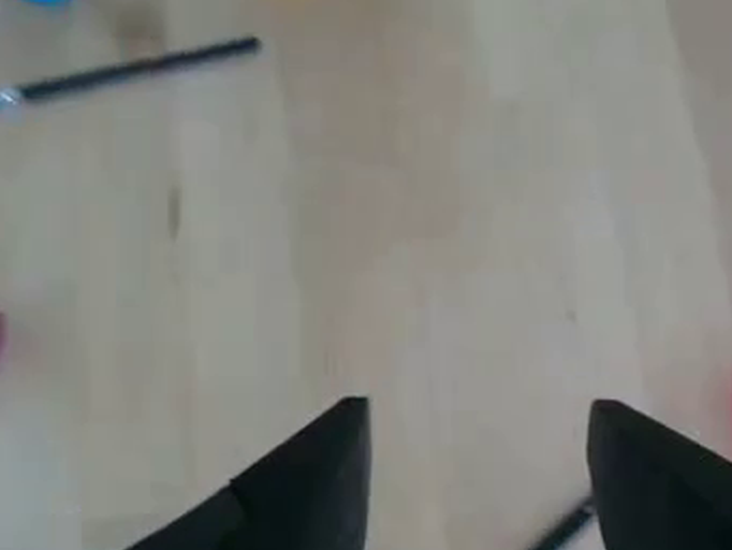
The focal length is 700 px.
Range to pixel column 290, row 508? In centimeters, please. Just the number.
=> 7.0
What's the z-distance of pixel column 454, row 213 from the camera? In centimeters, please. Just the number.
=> 30.8
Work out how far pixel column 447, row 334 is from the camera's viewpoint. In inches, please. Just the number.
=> 11.6
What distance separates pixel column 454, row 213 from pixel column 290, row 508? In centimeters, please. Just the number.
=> 24.8
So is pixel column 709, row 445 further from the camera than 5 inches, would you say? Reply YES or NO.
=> YES
